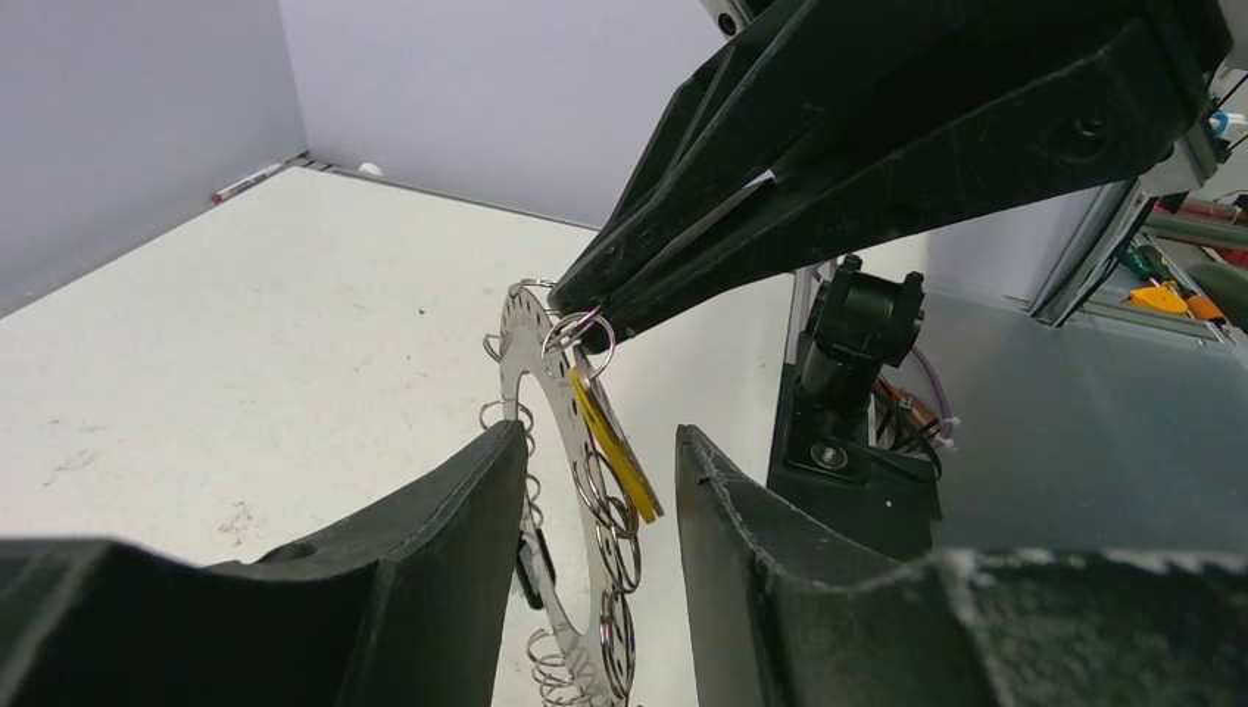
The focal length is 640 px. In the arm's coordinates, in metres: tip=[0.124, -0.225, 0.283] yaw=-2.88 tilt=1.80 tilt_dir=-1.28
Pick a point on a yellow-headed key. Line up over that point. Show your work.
Yellow-headed key: pixel (618, 449)
Spot straight below the gripper: (598, 433)
Error right in the image ~ 0.004 m
Error up in the image ~ -0.004 m
Image right, in the arm's axes = (cos(yaw), sin(yaw)) = (cos(-2.88), sin(-2.88)) = (-0.966, -0.259)
Image up, in the arm's axes = (-sin(yaw), cos(yaw)) = (0.259, -0.966)
Move = error right * image right + error up * image up = 0.004 * (-0.966, -0.259) + (-0.004) * (0.259, -0.966) = (-0.005, 0.003) m
Goal = tip + move = (0.124, -0.225) + (-0.005, 0.003) = (0.119, -0.222) m
Length of the move = sqrt((-0.005)**2 + 0.003**2) = 0.006 m
Lined up to begin with (within 0.02 m)? 0.006 < 0.02, so yes
